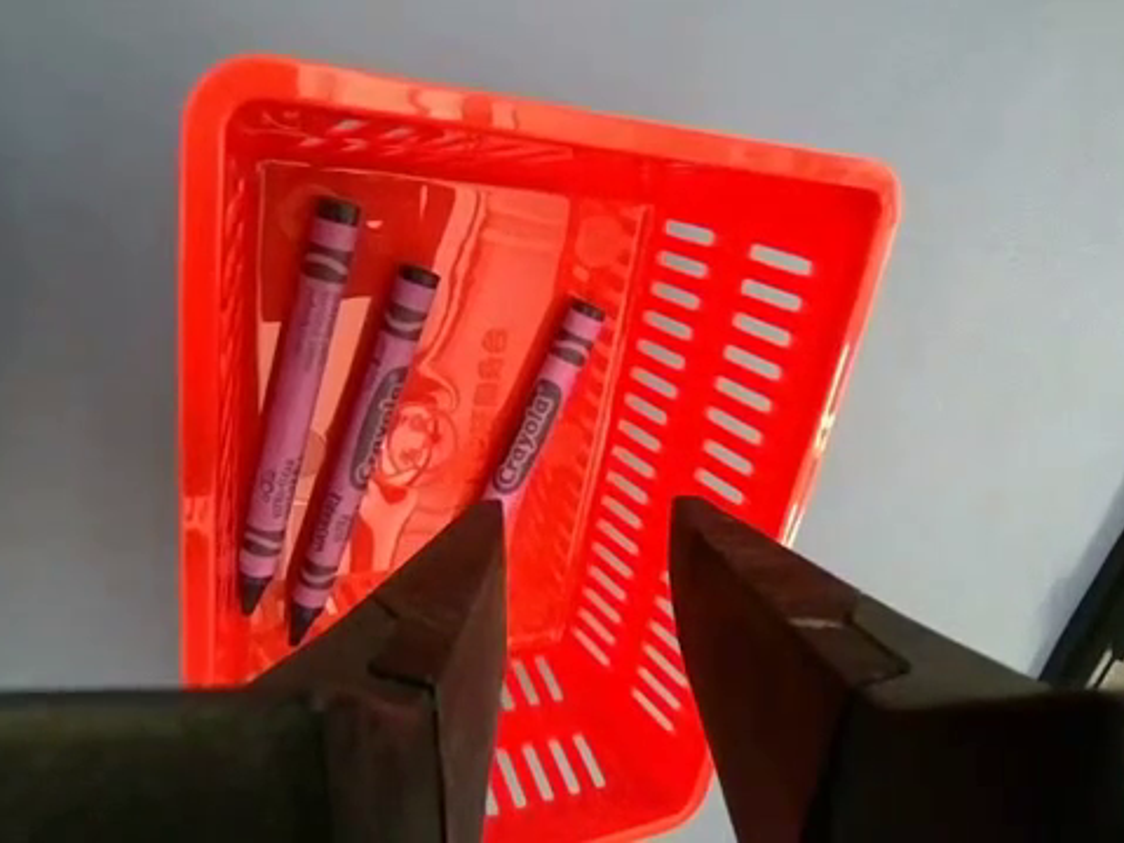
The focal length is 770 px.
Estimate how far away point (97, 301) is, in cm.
13.8
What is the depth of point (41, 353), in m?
0.138
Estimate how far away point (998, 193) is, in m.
0.220
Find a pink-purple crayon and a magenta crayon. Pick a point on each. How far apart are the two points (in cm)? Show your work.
Pink-purple crayon: at (414, 287), depth ≈ 15.1 cm
Magenta crayon: at (336, 217), depth ≈ 14.1 cm
Gap across the image ≈ 1.7 cm
Depth gap = 15.1 - 14.1 = 1.0 cm
Total distance = sqrt(gap across the image^2 + depth gap^2) = sqrt(1.7^2 + 1.0^2) = 2.0 cm
